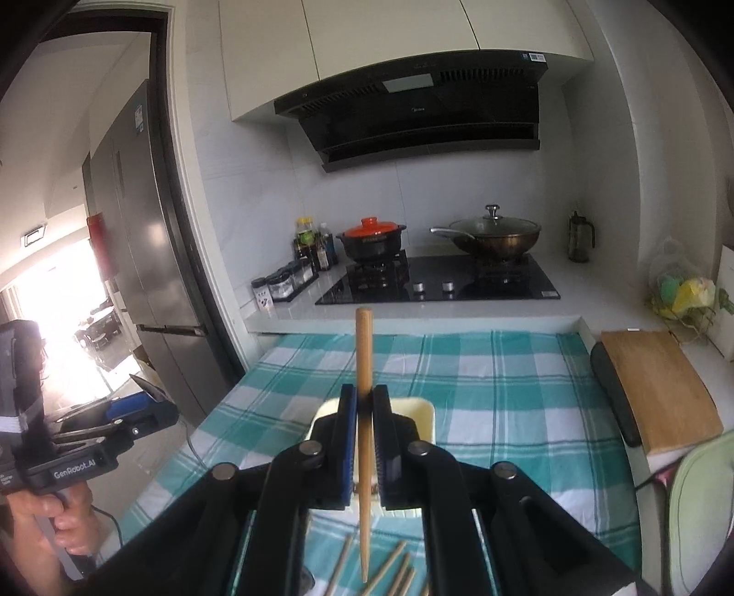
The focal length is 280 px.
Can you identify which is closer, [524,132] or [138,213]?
[524,132]

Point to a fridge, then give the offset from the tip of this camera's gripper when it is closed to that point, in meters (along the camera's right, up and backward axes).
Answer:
[152, 275], offset (-0.894, 0.213, -0.813)

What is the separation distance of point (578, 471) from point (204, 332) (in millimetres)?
1152

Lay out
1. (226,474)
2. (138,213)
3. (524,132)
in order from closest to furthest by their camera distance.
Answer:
(226,474) → (524,132) → (138,213)

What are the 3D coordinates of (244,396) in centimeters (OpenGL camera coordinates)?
(-29.1, -19.5, -63.1)

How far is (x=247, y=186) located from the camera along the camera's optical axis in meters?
0.905

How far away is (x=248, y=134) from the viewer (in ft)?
2.858

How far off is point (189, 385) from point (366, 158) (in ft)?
4.539

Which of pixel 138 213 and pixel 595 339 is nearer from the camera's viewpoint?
pixel 595 339

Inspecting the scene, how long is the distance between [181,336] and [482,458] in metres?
1.197

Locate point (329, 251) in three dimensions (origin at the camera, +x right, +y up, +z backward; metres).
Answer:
(-0.151, 0.295, -1.244)

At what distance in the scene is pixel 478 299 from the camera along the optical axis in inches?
28.48

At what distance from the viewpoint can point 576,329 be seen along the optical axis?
55.4 centimetres

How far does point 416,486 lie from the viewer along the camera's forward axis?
67 millimetres

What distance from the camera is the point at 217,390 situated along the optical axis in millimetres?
1126

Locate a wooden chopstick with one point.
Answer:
[364, 367]

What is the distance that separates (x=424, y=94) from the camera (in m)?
0.712

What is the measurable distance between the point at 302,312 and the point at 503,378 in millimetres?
611

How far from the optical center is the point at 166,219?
755 mm

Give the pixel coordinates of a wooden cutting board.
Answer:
(656, 390)
